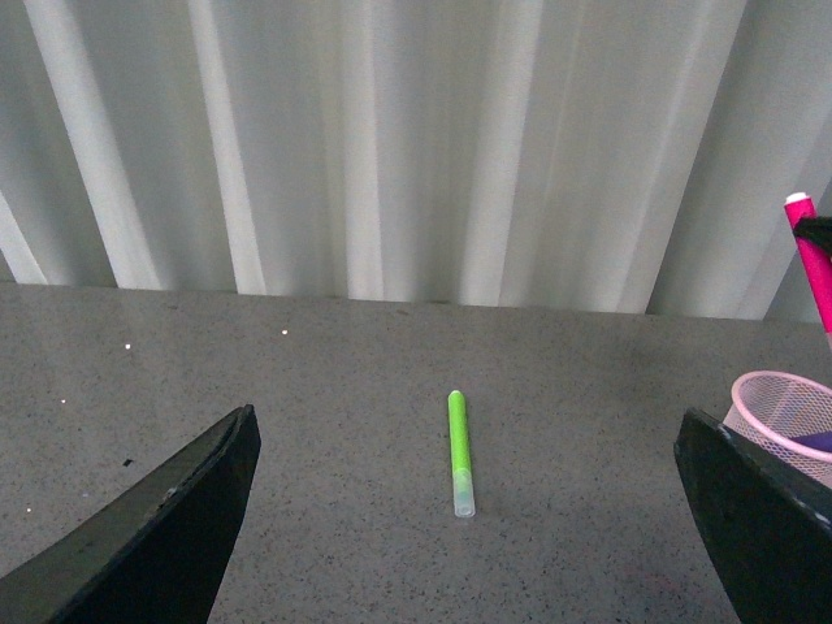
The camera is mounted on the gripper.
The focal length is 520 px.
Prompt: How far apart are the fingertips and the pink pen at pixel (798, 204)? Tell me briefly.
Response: Around 32.3 centimetres to the pink pen at pixel (798, 204).

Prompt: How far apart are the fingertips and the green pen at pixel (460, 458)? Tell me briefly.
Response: Around 34.8 centimetres to the green pen at pixel (460, 458).

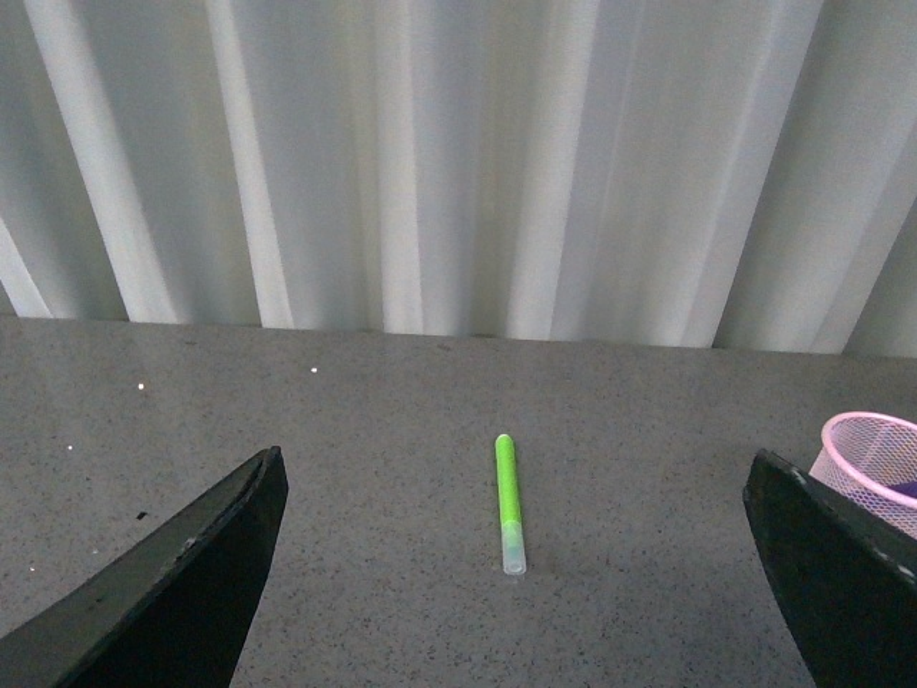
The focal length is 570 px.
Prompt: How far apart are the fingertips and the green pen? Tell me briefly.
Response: Around 34.2 centimetres to the green pen.

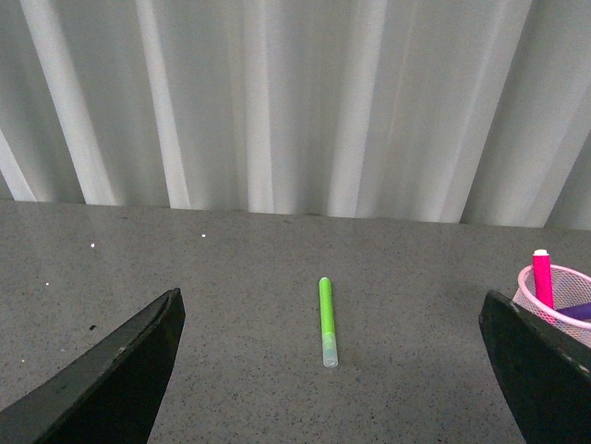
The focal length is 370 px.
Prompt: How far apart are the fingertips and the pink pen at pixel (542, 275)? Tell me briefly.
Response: Around 35.5 centimetres to the pink pen at pixel (542, 275).

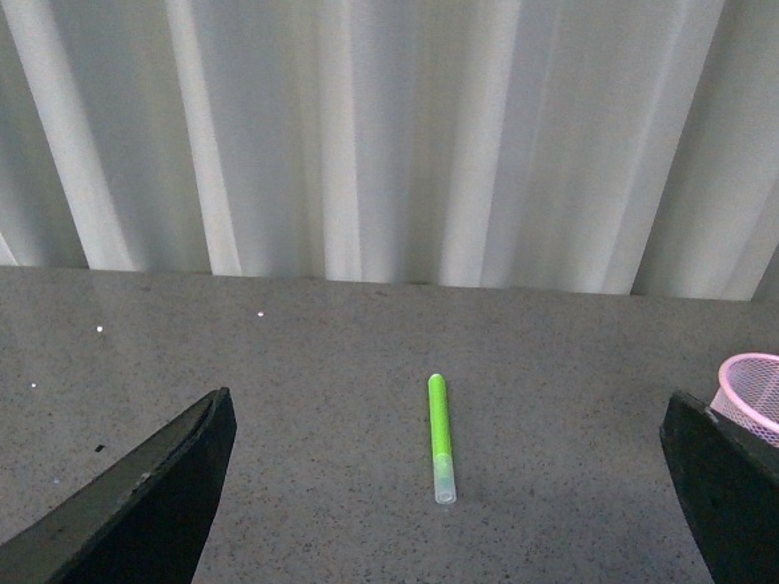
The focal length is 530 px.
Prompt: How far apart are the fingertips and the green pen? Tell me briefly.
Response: Around 35.1 centimetres to the green pen.

